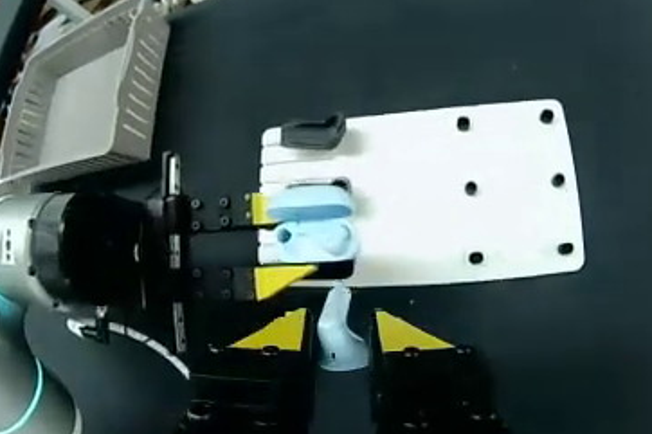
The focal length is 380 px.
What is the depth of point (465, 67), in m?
0.358
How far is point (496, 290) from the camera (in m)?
0.297
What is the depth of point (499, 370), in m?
0.278
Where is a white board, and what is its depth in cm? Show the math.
Position in the image: (409, 166)
Opposite edges: (411, 111), (429, 283)
Size in the image = √((429 - 411)² + (283 - 111)²) = 173 px
Real size ≈ 15.7 cm
Depth = focal length × real size / size in the image = 380 × 15.7 / 173 = 34.5 cm
